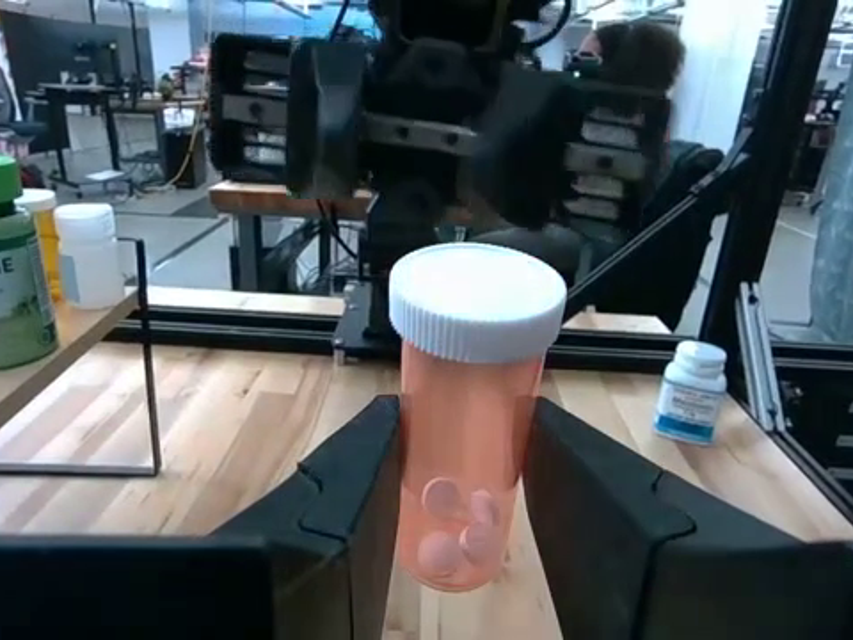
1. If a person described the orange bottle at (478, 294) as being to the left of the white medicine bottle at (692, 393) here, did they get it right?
yes
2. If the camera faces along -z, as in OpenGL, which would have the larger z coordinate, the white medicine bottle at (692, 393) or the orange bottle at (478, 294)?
the orange bottle
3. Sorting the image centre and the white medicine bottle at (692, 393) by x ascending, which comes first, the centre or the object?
the centre
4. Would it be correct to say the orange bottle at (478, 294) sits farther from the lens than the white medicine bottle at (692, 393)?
no
